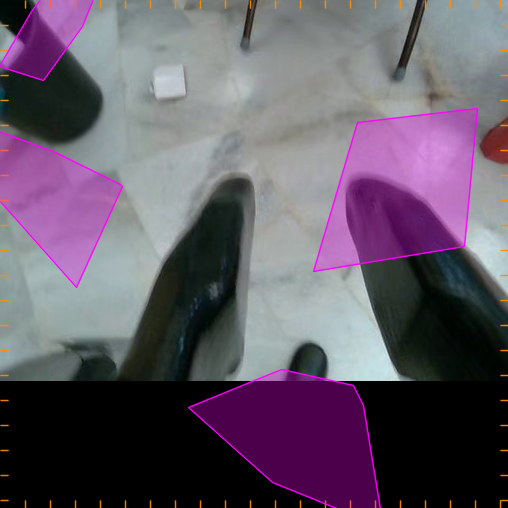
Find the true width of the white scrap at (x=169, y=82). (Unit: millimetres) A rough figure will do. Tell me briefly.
Approximately 89 millimeters.
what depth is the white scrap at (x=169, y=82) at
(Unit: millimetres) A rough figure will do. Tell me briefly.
I'd estimate 830 millimeters.
